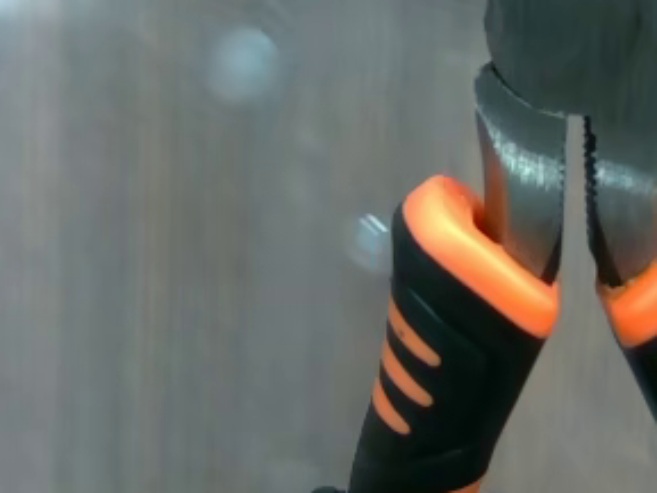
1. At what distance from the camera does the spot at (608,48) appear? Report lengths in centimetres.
6.9 cm, roughly.
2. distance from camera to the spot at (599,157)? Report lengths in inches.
Close to 2.8 in.
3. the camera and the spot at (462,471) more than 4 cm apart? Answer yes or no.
Yes.
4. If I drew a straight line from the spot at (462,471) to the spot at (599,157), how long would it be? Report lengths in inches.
About 1.4 in apart.
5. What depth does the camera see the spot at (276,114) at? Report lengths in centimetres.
Estimated at 14.6 cm.
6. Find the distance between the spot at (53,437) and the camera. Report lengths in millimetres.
Its depth is about 149 mm.
